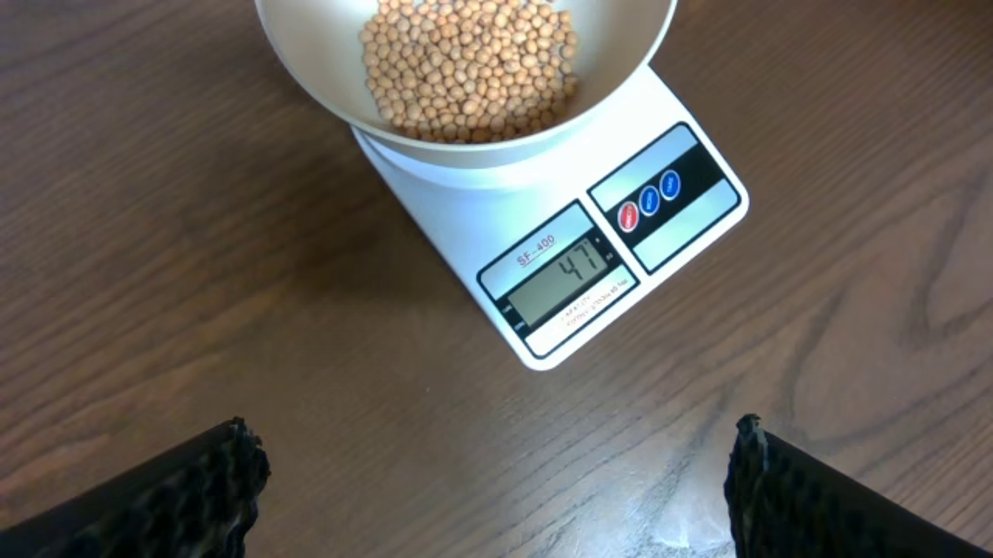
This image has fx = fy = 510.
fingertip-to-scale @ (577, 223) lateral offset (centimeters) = 4.1 right
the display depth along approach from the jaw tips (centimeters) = 16.4
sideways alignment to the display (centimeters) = 4.0 right
